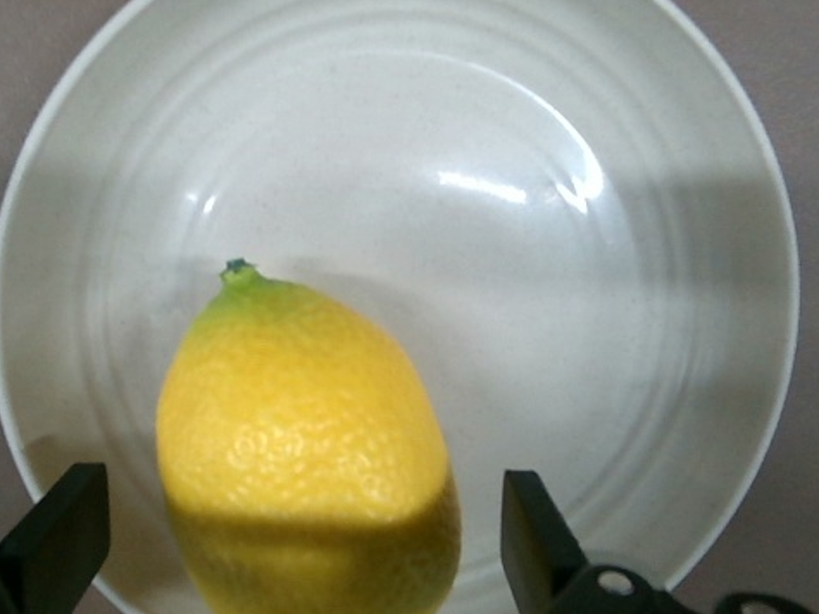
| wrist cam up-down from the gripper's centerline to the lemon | 0.024 m up |
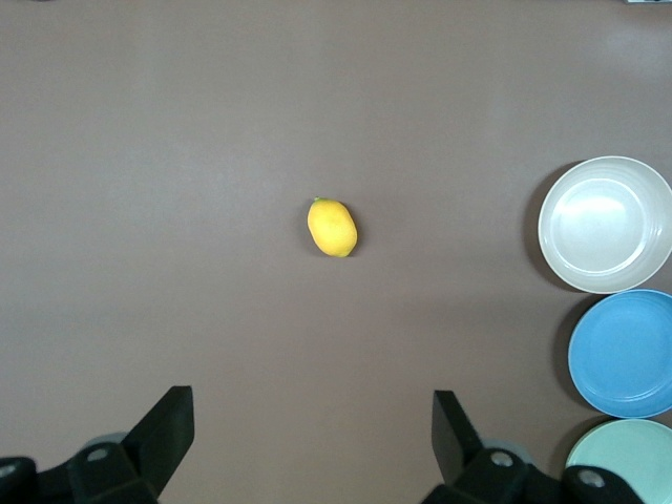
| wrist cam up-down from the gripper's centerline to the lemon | 0.066 m up |
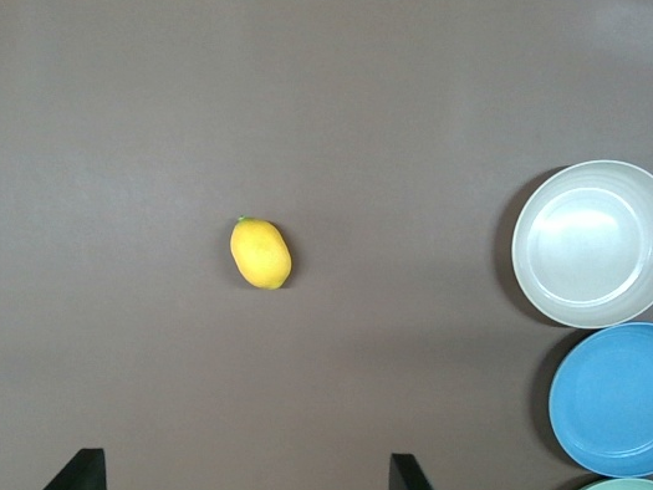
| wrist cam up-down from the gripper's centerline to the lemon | 0.077 m up |
